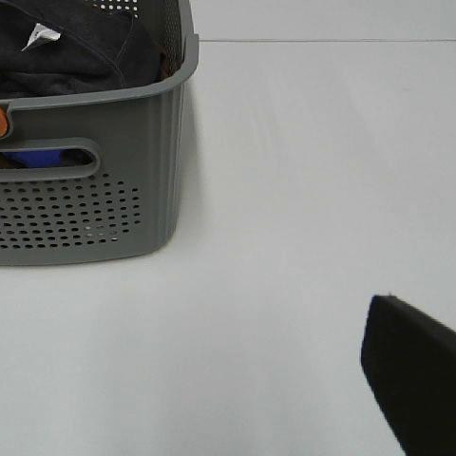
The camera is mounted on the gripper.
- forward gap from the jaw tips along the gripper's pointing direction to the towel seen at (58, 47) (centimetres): 38
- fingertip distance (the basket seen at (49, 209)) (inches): 11
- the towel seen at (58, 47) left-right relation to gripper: left
